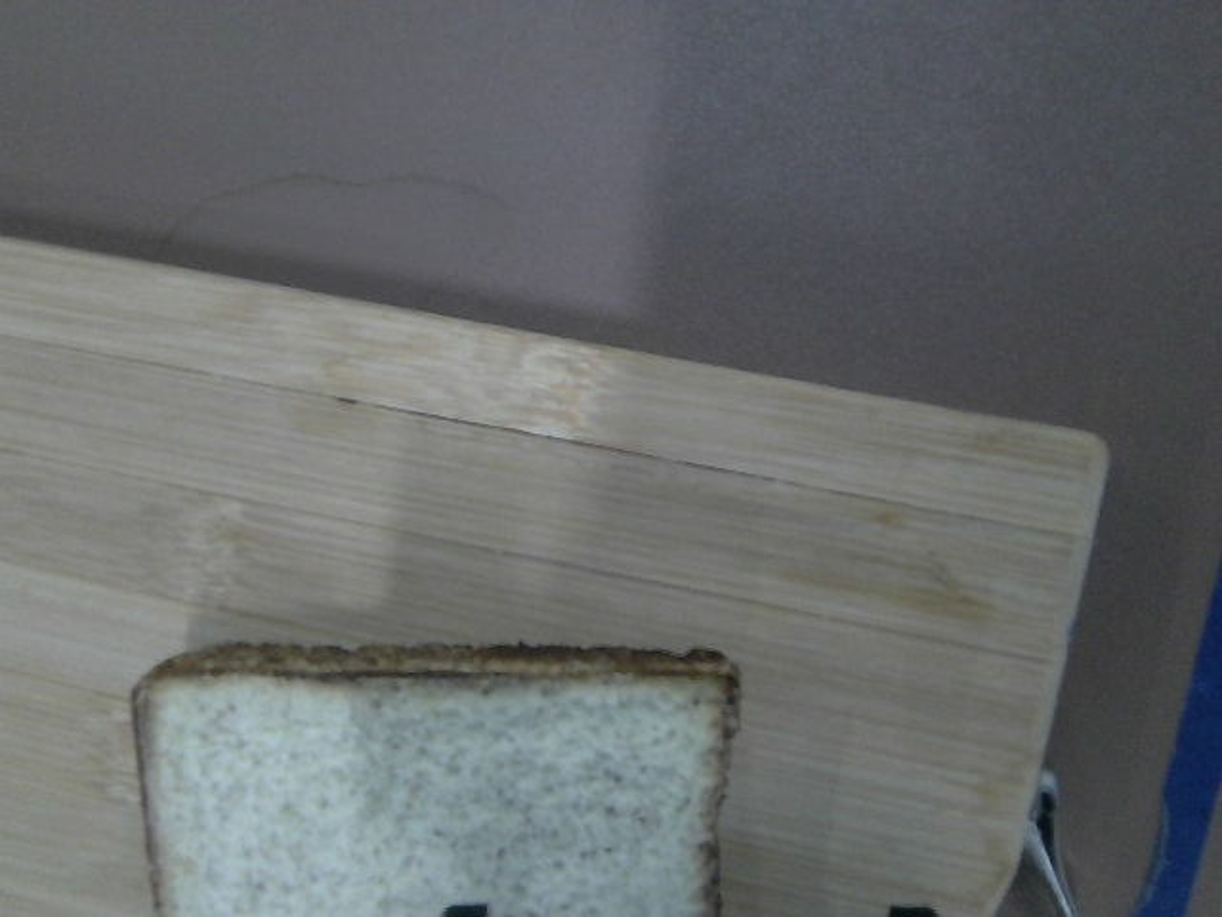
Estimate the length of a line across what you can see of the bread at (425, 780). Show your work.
Real span ≈ 9.9 cm
Edge pixels: (142, 780), (724, 780)
Span in pixels = 724 - 142 = 582 px
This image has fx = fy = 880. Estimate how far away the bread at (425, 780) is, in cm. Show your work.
Depth = focal length × real span / span in pixels = 880 × 9.9 / 582 = 15.0 cm
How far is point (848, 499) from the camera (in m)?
0.157
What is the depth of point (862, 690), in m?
0.158
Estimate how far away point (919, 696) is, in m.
0.157
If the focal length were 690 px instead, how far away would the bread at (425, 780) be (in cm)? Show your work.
Depth = focal length × real span / span in pixels = 690 × 9.9 / 582 = 11.7 cm
